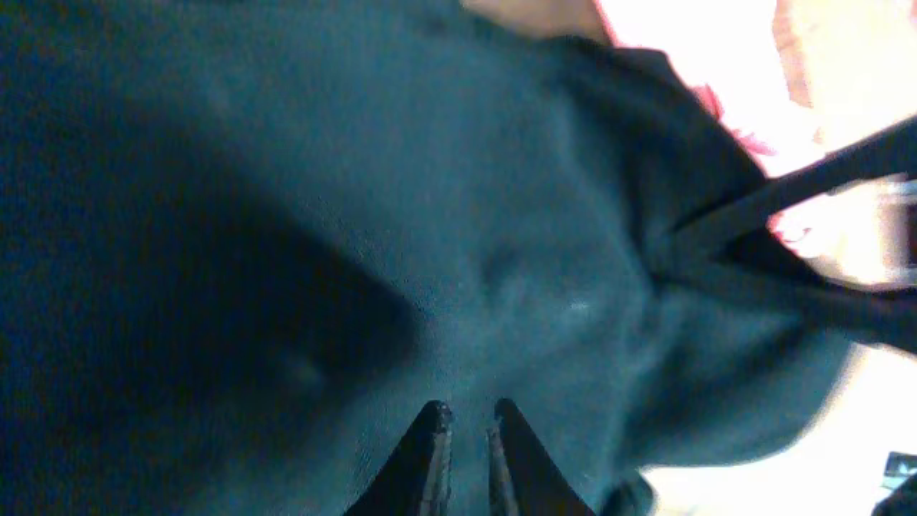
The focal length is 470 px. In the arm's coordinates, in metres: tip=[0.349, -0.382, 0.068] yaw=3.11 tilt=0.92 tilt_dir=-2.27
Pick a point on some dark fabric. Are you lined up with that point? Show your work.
Dark fabric: at (348, 199)
Spot straight below the gripper: (313, 398)
Gap right in the picture ≈ 0.008 m
Gap up in the picture ≈ 0.070 m
Picture right, in the arm's axes = (cos(yaw), sin(yaw)) = (cos(3.11), sin(3.11)) = (-1.000, 0.032)
Picture up, in the arm's axes = (-sin(yaw), cos(yaw)) = (-0.032, -1.000)
Move = gap right × picture right + gap up × picture up = 0.008 × (-1.000, 0.032) + 0.070 × (-0.032, -1.000) = (-0.010, -0.070) m
New position = tip + move = (0.349, -0.382) + (-0.010, -0.070) = (0.339, -0.452) m
Distance to move = √((-0.010)² + (-0.070)²) = 0.071 m
Lined up (within 0.02 m)? 0.071 ≥ 0.02, so no
